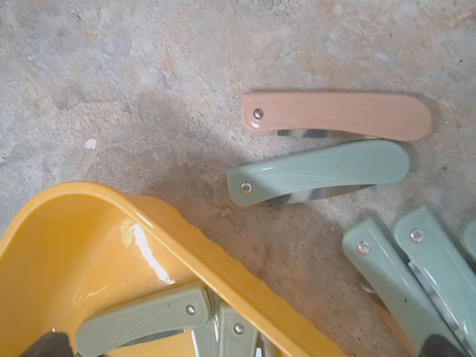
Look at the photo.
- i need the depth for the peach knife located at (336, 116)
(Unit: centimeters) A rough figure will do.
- 20cm
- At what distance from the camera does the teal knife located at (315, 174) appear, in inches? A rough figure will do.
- 8in
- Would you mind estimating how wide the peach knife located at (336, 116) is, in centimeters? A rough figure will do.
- 2cm
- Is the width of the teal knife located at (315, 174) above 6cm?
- Nope
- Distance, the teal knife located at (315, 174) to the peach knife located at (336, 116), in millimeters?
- 32mm
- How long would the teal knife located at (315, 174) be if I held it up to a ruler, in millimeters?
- 99mm
